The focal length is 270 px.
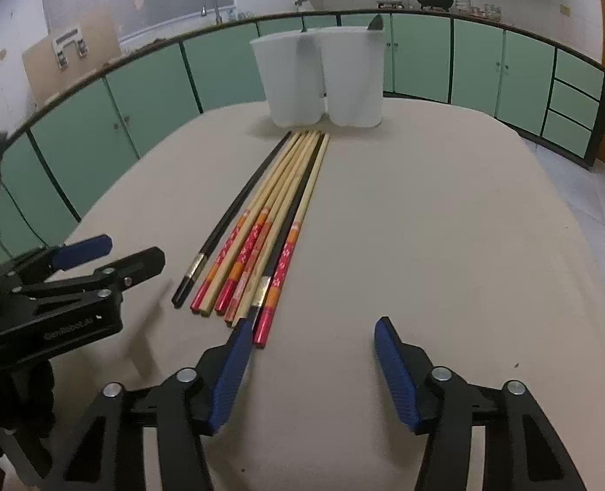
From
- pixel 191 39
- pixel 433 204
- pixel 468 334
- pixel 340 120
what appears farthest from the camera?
pixel 191 39

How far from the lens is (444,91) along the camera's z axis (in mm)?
1509

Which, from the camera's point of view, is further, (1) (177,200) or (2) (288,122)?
(2) (288,122)

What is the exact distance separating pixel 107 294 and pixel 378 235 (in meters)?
0.16

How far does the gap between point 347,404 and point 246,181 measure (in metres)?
0.20

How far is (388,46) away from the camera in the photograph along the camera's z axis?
154.4 centimetres

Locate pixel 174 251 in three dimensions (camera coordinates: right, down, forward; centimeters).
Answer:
(-10.0, 0.4, 19.3)

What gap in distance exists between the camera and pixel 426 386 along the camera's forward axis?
0.07 m

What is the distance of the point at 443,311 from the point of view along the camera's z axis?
0.413 ft

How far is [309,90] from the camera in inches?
10.87

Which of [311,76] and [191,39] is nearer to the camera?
[311,76]

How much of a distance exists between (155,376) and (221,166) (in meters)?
0.22

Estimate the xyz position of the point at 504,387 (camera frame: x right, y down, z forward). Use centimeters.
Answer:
(6.3, 4.5, 5.7)

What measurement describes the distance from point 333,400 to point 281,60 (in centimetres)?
30.9

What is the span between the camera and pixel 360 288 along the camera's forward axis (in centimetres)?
14.5

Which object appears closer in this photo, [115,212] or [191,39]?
[115,212]

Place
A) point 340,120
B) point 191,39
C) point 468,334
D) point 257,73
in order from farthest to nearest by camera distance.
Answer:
point 257,73 > point 191,39 > point 340,120 > point 468,334

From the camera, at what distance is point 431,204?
0.601ft

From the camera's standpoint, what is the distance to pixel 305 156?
247 mm

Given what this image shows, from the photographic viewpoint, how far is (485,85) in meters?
1.24

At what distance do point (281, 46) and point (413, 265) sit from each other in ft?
0.84

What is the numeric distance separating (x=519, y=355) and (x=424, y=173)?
16.8cm

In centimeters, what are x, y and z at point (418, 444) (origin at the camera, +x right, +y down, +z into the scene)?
(4.9, 8.6, 8.3)
